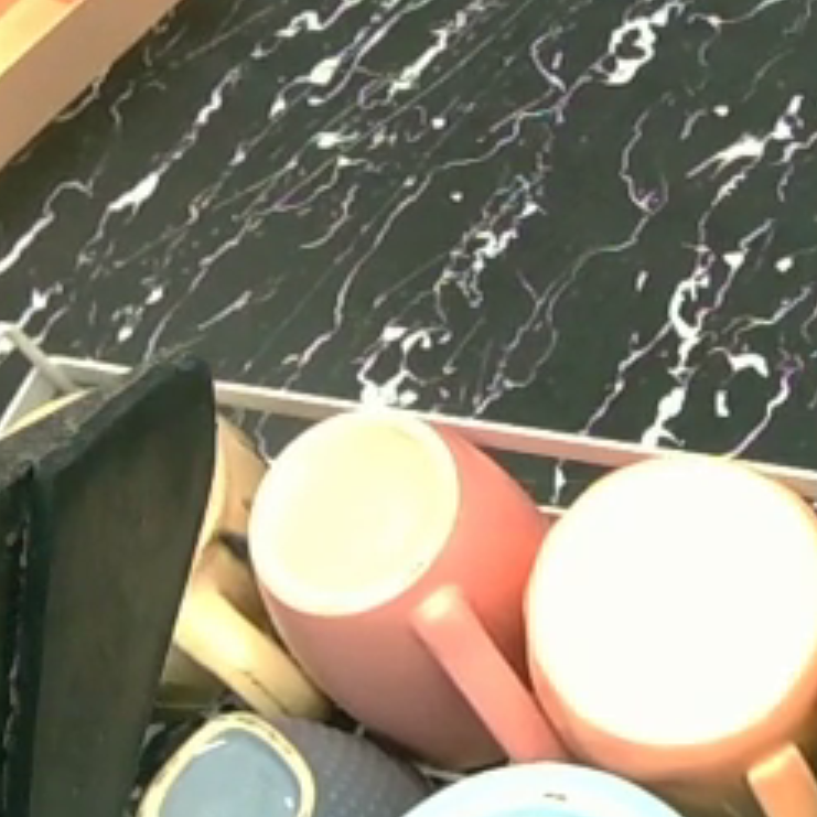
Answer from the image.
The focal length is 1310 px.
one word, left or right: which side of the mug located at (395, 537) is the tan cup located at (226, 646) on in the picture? Left.
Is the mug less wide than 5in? Yes.
